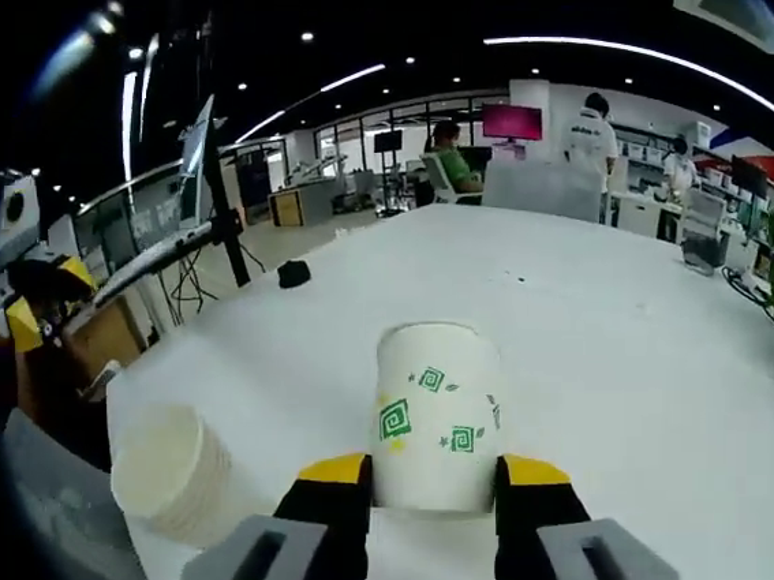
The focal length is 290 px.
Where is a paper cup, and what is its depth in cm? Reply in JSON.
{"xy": [440, 375], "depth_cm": 11.4}
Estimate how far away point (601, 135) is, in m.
1.51
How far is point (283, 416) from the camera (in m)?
0.24
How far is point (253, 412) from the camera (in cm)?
23.9
